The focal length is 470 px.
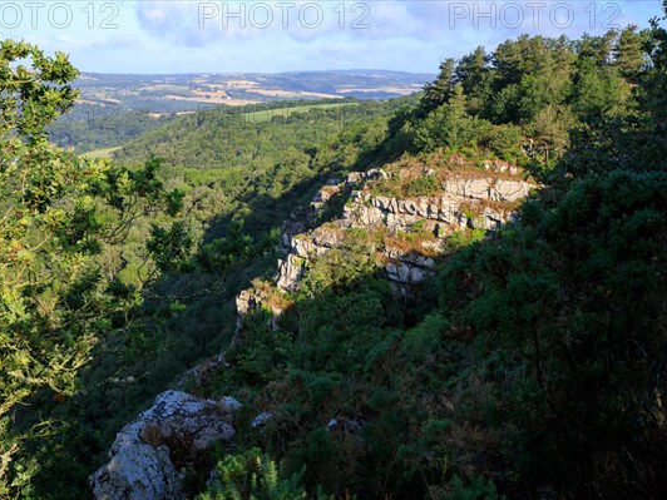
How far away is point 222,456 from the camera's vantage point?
23.7 feet

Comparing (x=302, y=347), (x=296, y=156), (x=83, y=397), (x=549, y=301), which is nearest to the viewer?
(x=549, y=301)

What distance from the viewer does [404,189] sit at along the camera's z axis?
102 ft

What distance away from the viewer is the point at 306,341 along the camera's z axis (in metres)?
22.7

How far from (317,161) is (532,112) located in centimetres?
4204

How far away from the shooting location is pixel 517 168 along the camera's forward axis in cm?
3076

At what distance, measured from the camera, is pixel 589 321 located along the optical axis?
4.54m

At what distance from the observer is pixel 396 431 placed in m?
6.78

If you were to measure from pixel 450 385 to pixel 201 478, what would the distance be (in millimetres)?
6124

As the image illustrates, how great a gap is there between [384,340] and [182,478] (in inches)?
512

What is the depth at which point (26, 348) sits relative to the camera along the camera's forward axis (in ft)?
21.7

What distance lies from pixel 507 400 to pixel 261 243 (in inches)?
190

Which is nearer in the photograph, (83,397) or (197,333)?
(83,397)

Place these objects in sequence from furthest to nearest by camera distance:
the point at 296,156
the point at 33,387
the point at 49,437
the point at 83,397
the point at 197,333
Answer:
the point at 296,156, the point at 197,333, the point at 83,397, the point at 49,437, the point at 33,387

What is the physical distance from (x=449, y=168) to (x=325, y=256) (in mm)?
10313

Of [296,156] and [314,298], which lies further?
[296,156]

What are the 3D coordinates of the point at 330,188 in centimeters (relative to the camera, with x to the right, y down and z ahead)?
(-29, -539, 4104)

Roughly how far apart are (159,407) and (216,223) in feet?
225

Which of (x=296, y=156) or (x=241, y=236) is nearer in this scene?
(x=241, y=236)

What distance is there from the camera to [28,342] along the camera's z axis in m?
6.68

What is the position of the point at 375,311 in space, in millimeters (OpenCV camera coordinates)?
(2141, 3140, 24004)

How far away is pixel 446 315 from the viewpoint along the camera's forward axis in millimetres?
16819

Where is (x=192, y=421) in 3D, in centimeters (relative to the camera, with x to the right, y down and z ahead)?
(-243, 295, 798)
